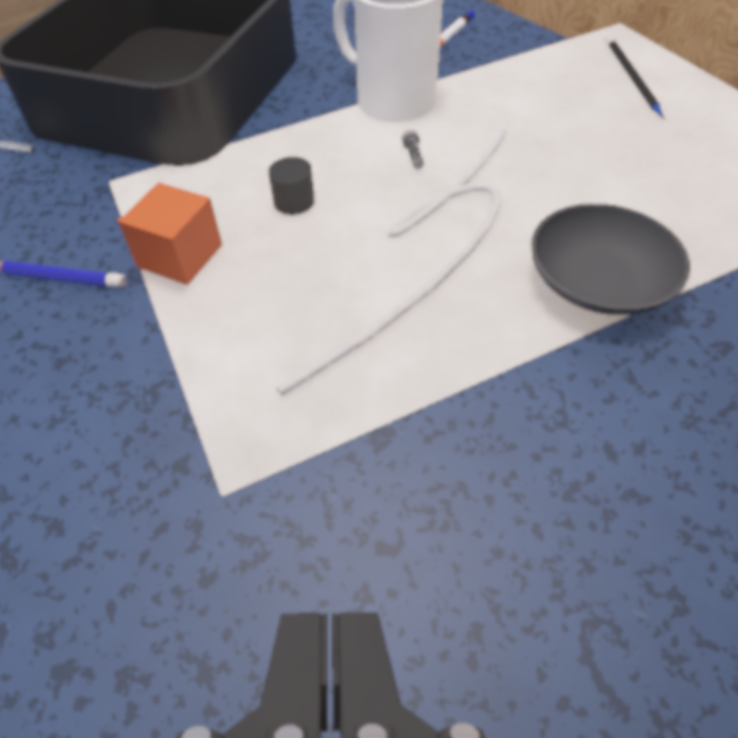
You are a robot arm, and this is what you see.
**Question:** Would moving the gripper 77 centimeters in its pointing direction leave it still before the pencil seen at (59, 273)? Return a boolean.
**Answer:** false

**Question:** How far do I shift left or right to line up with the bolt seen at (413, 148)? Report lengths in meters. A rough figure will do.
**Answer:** right by 0.07 meters

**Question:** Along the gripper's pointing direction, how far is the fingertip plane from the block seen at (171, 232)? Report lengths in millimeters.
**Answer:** 284 millimeters

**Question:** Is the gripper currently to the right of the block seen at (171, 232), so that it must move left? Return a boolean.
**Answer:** true

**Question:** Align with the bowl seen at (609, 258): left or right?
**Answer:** right

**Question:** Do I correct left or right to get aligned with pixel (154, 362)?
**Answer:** left

